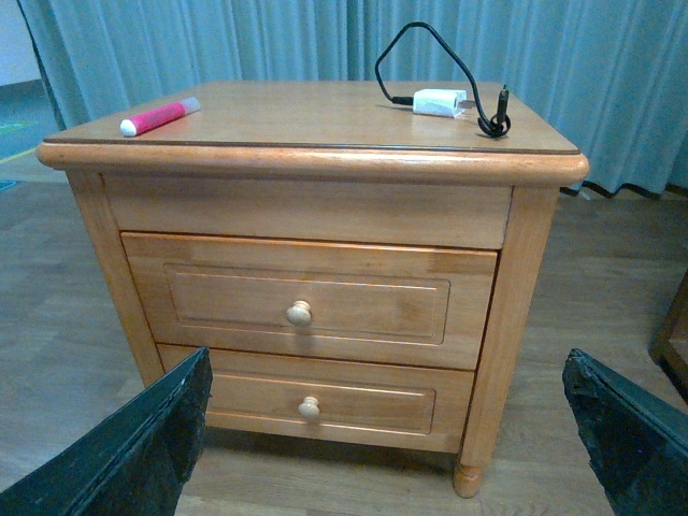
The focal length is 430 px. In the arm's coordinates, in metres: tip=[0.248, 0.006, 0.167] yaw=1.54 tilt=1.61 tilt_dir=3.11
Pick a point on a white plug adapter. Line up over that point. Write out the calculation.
White plug adapter: pixel (441, 102)
Going straight down, the gripper lands: below the picture
Offset right in the picture: about 0.090 m
Offset up in the picture: about 0.389 m
Picture right, in the arm's axes = (cos(yaw), sin(yaw)) = (cos(1.54), sin(1.54)) = (0.031, 1.000)
Picture up, in the arm's axes = (-sin(yaw), cos(yaw)) = (-1.000, 0.031)
Move = offset right * picture right + offset up * picture up = 0.090 * (0.031, 1.000) + 0.389 * (-1.000, 0.031) = (-0.386, 0.102) m
Goal = tip + move = (0.248, 0.006) + (-0.386, 0.102) = (-0.138, 0.108) m
Distance to move = sqrt((-0.386)^2 + 0.102^2) = 0.399 m
Lined up already (within 0.02 m)? 0.399 >= 0.02, so no
